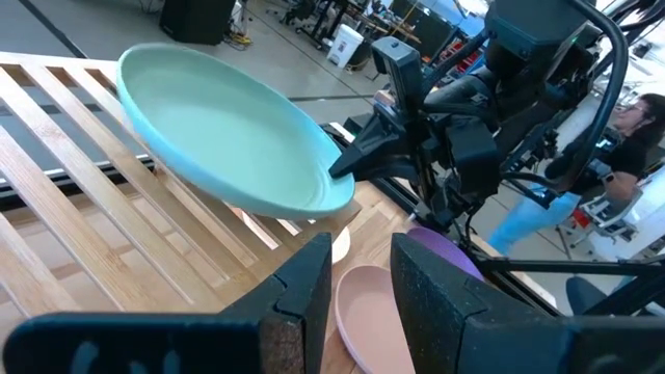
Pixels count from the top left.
The TCP must translate sideways to align with the teal plate at pixel (224,130), by 10.7 cm to the left.
In the pointing direction, the distance still to close between the jaws and the teal plate at pixel (224,130) is 19.7 cm.
